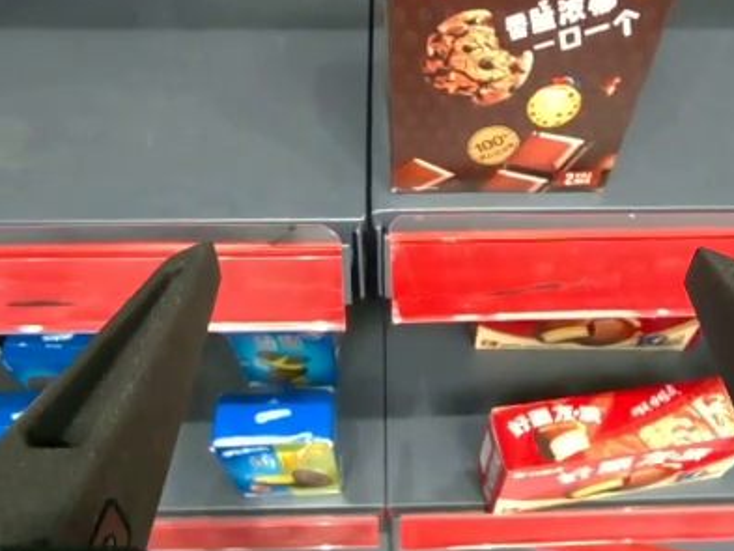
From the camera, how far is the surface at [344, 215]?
0.255 m

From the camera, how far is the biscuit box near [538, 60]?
0.203 m

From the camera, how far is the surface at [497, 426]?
0.494 m

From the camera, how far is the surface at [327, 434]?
0.483 m

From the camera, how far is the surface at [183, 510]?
0.563 m

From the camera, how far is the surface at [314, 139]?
0.283 m

